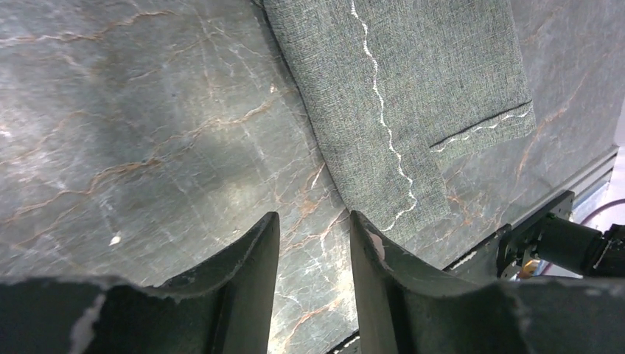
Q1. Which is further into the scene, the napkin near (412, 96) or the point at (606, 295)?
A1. the napkin near (412, 96)

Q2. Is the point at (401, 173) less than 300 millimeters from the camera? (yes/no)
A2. yes

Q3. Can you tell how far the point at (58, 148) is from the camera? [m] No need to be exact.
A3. 0.13 meters

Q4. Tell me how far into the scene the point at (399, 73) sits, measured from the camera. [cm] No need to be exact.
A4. 20 centimeters

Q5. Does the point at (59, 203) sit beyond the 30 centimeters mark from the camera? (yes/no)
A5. no

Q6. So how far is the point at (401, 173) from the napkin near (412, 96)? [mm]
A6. 54 millimeters

